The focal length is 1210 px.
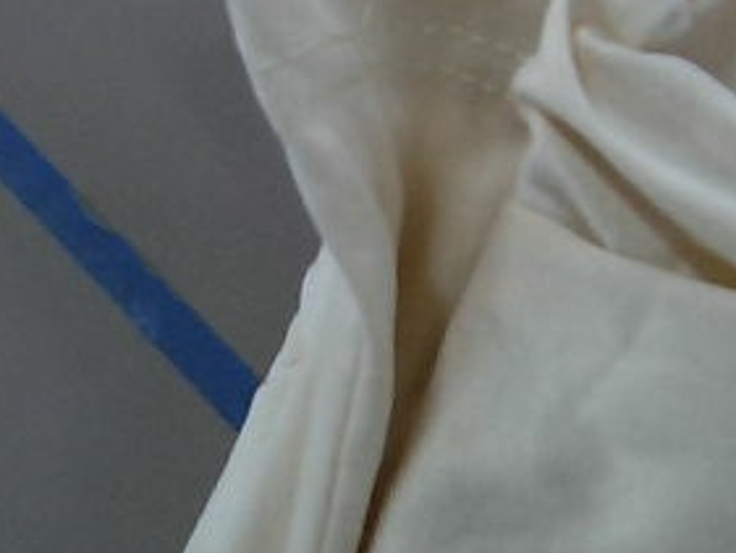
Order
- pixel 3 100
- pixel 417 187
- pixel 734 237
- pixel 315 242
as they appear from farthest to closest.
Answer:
pixel 3 100 > pixel 315 242 > pixel 417 187 > pixel 734 237

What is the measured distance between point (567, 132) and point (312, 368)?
5.1 centimetres

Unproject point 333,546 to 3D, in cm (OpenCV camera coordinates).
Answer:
(-0.5, 3.8, 17.5)

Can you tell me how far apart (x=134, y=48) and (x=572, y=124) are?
103mm

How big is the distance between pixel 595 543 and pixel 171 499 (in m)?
0.087

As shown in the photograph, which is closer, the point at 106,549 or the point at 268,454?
the point at 268,454

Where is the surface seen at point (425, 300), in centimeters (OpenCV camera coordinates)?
(0.8, 0.3, 17.6)

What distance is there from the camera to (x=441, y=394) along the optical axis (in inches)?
6.74

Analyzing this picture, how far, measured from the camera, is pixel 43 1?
234mm

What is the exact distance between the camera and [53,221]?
0.231m

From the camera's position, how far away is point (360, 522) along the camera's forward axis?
0.576 ft

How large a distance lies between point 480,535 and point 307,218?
69 mm

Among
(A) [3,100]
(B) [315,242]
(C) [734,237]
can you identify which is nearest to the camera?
(C) [734,237]

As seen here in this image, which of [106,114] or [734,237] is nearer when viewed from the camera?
[734,237]

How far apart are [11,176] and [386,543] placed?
111 millimetres

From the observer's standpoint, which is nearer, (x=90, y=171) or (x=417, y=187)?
(x=417, y=187)

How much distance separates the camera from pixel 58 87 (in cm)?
23.2

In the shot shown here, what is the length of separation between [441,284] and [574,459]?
31 mm

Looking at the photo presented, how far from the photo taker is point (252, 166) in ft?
0.712

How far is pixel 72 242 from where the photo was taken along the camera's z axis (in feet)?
0.753

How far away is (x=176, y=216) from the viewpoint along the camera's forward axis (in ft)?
0.728

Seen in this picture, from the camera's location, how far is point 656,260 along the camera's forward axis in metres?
0.156

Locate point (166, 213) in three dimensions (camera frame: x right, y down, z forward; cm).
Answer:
(-3.7, -1.2, 22.3)
